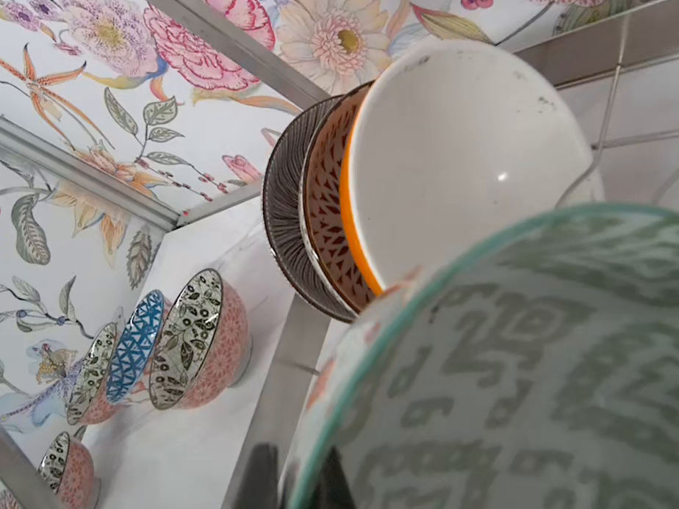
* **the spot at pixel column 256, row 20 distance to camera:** 40.6 cm.
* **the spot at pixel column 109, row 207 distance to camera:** 80.4 cm.
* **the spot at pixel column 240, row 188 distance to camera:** 68.7 cm.
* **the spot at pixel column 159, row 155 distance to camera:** 67.0 cm.
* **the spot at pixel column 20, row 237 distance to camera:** 71.6 cm.
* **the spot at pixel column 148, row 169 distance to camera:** 71.7 cm.
